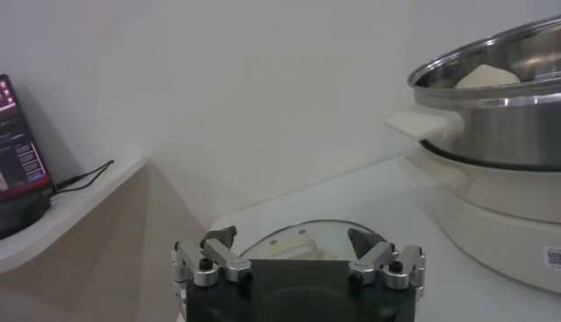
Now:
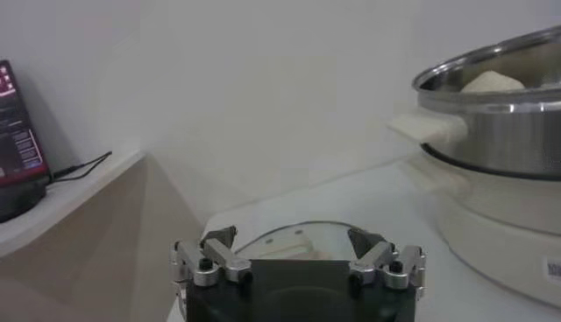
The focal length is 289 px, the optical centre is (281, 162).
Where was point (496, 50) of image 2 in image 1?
[489, 43]
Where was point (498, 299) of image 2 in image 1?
[502, 290]
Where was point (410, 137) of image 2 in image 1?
[408, 134]
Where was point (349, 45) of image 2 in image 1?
[344, 44]
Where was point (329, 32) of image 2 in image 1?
[323, 33]
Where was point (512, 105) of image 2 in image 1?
[506, 99]
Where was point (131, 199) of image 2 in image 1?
[134, 206]
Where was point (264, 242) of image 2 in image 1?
[268, 243]
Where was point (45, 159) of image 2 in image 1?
[47, 171]
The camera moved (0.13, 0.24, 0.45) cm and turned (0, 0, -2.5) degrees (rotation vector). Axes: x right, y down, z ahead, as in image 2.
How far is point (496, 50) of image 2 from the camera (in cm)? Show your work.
Same point in image 1: (489, 43)
Lens distortion: small
With the camera's turn undone = (489, 43) rotated by (0, 0, 2.5) degrees = (494, 52)
Parallax in x = 494 - 496 = -2 px, too small to triangulate
Estimated depth ~ 38.4 cm
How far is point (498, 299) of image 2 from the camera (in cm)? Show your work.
Same point in image 1: (502, 290)
Lens distortion: small
With the camera's turn undone = (502, 290) rotated by (0, 0, 2.5) degrees = (496, 300)
Parallax in x = 496 - 498 = -2 px, too small to triangulate
Estimated depth ~ 29.7 cm
